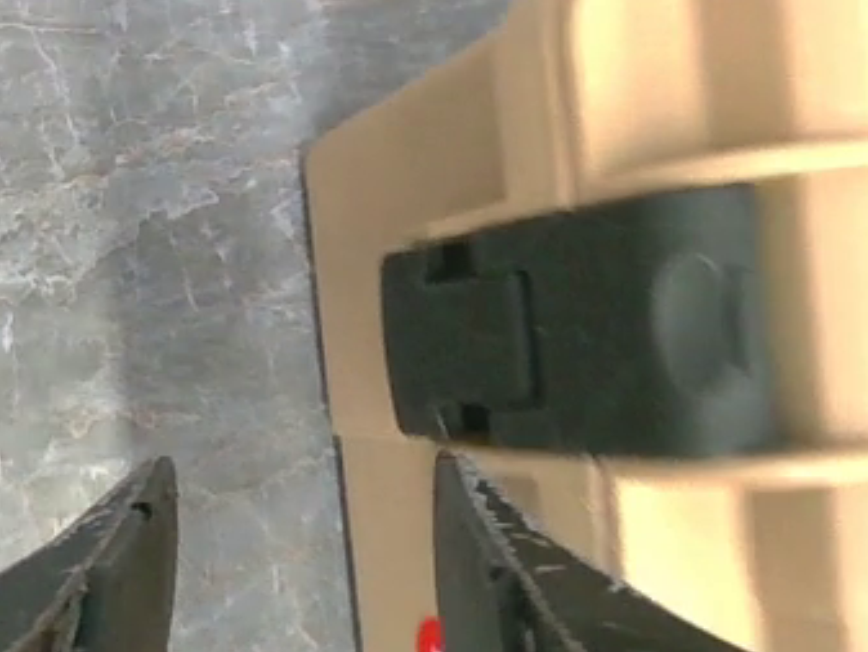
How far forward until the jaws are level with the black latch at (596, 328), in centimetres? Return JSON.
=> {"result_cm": 4.8}
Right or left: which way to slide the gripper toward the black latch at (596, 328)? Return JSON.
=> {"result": "right"}
